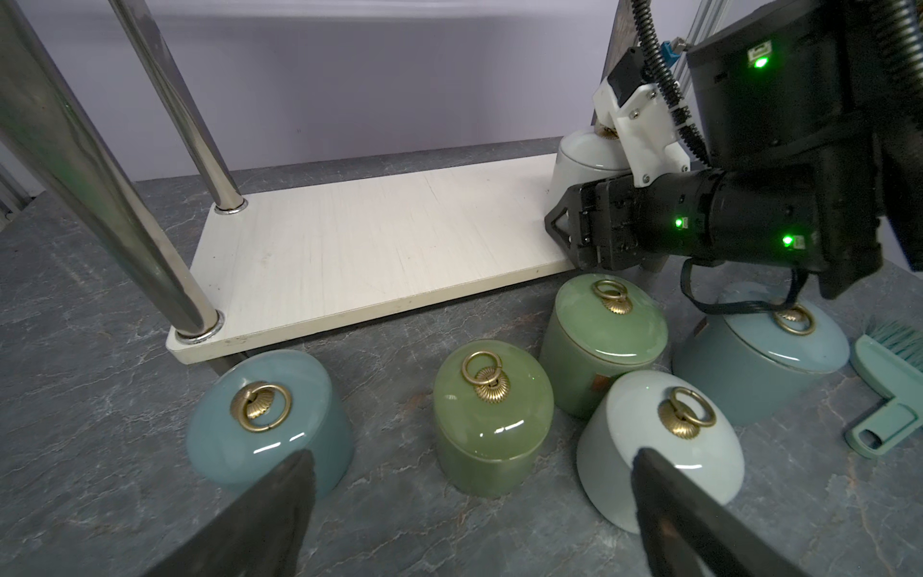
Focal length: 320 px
which way to nudge the arm for the chrome post at (94, 181), left or right
A) right
B) left
Answer: B
Tell me whether the jaws would still fall short of the chrome post at (94, 181) once pushed 20 cm along their axis.
A) Yes
B) No
Answer: B
left shift needed to align gripper with the pale blue tea canister at (270, 409)?
A) Yes
B) No
Answer: A
Please estimate how far the pale blue tea canister at (270, 409) lies ahead of the gripper tips along its pointing axis.
A) 2.7 cm
B) 6.8 cm
C) 4.3 cm
D) 1.7 cm
Answer: B
How far left or right should I steer the arm to line up with the green canister at (492, 389)? Give it in centimeters.
Answer: 1.5 cm right
How far past the fingertips, in the pointing direction, is the green canister at (492, 389)?
A) 11.8 cm
B) 8.0 cm
C) 17.5 cm
Answer: B
In the gripper's frame of reference, is the chrome post at (94, 181) up or down from the jaws' axis, and how much?
A) 5.7 cm up
B) 5.7 cm down
Answer: A
